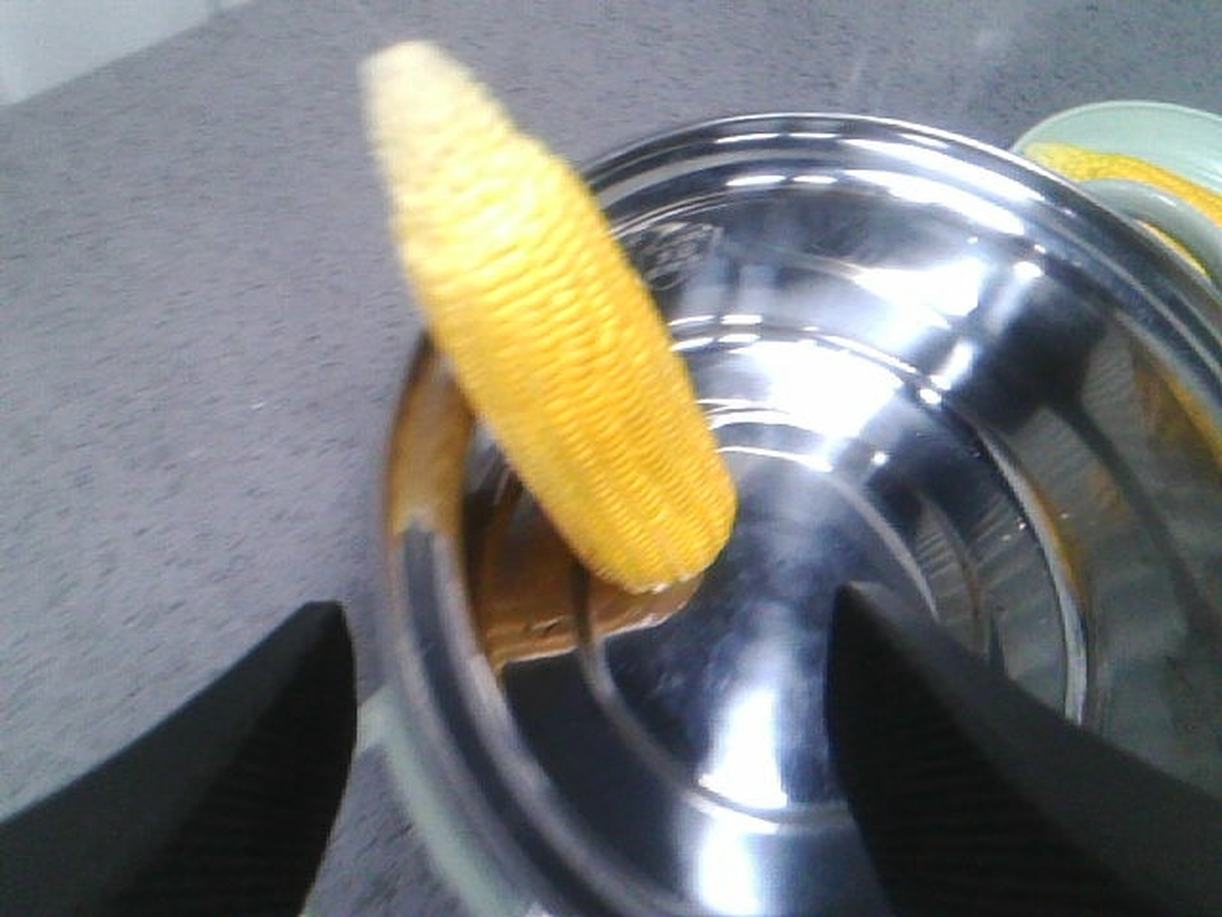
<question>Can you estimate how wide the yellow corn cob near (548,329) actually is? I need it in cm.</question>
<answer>4.1 cm.</answer>
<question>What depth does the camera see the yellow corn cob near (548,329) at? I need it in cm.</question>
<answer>18.6 cm.</answer>
